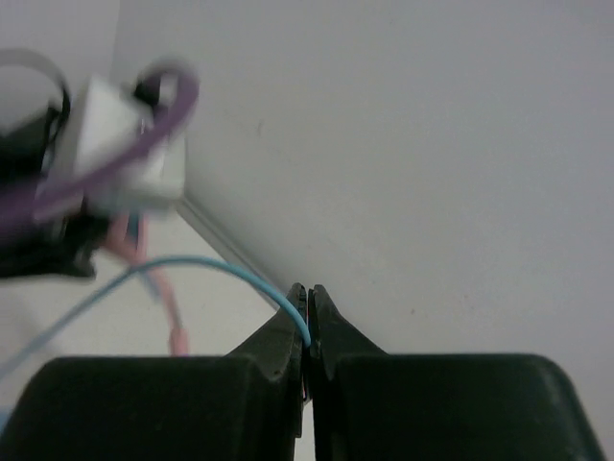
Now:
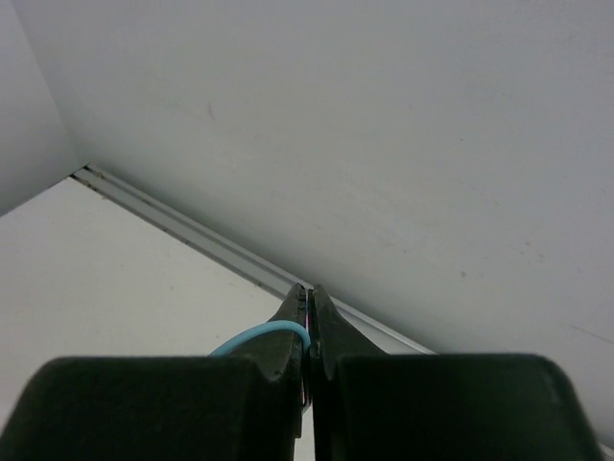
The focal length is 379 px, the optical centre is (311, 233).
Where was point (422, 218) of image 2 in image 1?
[397, 258]
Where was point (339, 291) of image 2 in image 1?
hidden
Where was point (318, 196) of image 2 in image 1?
[321, 220]
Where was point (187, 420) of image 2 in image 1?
on the gripper
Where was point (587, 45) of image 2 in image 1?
[532, 174]
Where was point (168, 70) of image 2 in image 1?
[239, 88]
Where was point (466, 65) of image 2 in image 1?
[461, 161]
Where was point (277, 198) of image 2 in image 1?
[285, 213]
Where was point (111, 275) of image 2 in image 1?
hidden
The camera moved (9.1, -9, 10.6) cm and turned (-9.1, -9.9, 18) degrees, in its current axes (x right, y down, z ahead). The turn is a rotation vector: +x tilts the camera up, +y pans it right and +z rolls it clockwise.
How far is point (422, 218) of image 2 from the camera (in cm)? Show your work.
In image 1: (397, 258)
Lens distortion: small
Corrected for the turn = (397, 258) rotated by (9.1, 9.9, -18) degrees = (464, 158)
Parallax in y = 158 − 218 = -60 px
Pixels from centre = 158 − 233 = -75 px
Depth = (focal length × move down − pixels from centre × move ahead) ÷ parallax = (379 × (-9) − (-75) × 10.6) ÷ (-60) = (-3411 − (-795)) ÷ (-60) = -2616 ÷ (-60) = 43.6 cm
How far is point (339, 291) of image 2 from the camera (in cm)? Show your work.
In image 1: hidden, so can't triangulate
Estimated depth ≈ 60.7 cm
